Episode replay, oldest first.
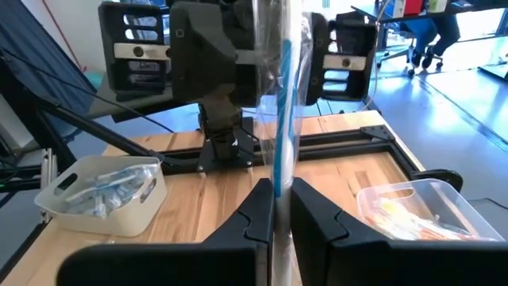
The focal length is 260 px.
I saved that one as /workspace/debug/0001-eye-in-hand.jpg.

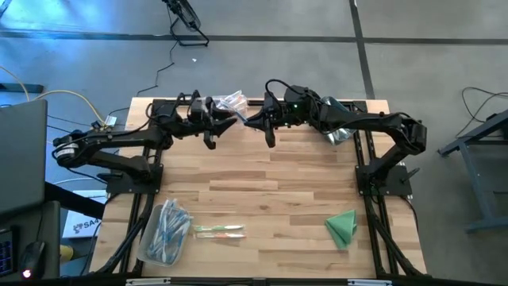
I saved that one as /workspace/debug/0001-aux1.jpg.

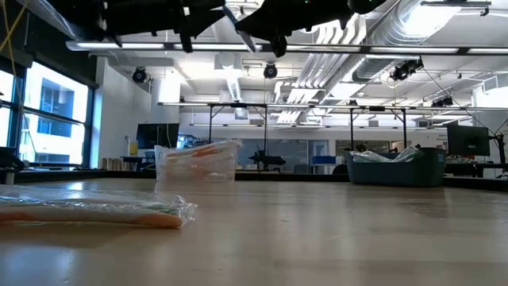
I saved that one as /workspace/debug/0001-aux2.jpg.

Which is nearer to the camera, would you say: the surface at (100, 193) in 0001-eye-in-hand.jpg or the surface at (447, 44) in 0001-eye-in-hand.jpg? the surface at (100, 193) in 0001-eye-in-hand.jpg
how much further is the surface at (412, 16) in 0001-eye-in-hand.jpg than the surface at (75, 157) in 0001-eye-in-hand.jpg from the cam about 121.1 centimetres
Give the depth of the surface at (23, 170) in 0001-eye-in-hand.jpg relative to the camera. about 63.7 centimetres
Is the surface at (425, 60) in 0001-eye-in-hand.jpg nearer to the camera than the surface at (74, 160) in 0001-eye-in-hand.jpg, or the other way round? the surface at (74, 160) in 0001-eye-in-hand.jpg
